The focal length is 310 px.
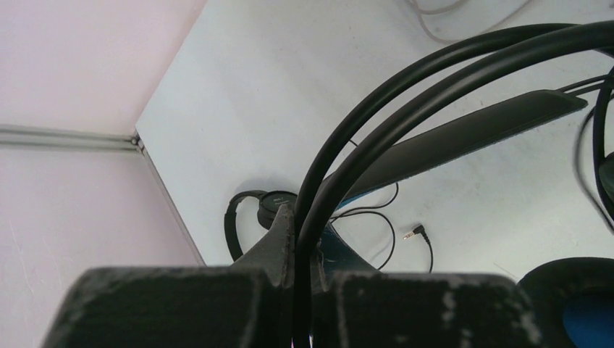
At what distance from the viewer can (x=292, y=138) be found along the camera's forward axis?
0.489 m

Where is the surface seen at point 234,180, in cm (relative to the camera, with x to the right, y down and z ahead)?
(-13.4, 1.0, 55.6)

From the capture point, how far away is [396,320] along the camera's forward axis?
0.031 meters

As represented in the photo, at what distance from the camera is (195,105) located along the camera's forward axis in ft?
1.996

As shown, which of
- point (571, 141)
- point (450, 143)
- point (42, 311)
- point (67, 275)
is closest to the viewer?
point (450, 143)

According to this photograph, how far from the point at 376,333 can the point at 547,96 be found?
98mm

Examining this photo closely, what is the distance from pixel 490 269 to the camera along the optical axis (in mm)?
350

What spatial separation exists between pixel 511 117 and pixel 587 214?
0.308 m

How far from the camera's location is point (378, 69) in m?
0.414

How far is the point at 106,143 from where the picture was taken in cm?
70.7

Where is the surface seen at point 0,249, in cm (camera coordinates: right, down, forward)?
(-46.5, 11.3, 46.5)

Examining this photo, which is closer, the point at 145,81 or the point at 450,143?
the point at 450,143

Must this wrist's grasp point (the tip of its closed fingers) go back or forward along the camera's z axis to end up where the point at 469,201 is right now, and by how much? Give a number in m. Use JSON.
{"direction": "forward", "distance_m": 0.211}

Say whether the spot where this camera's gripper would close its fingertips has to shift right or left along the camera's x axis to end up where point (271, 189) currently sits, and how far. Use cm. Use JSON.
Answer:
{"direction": "left", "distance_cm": 6.0}

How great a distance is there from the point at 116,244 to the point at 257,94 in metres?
0.393

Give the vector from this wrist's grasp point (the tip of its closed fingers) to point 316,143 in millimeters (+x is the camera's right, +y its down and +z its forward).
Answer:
(13, -65, 316)

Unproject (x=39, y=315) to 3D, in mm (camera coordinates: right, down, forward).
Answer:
(-391, 203, 447)

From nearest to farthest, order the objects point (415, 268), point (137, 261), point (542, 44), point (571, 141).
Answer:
point (542, 44) < point (571, 141) < point (415, 268) < point (137, 261)

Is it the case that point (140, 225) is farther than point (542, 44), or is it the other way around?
point (140, 225)

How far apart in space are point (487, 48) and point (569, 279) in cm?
14.7

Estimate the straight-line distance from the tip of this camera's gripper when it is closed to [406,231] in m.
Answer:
0.285

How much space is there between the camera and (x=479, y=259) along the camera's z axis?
35.6cm

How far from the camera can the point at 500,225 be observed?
344 millimetres

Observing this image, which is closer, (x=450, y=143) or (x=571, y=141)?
(x=450, y=143)

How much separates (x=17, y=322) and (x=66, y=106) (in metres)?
0.384

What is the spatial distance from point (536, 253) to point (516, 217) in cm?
4.1

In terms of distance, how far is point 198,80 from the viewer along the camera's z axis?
1.974 ft
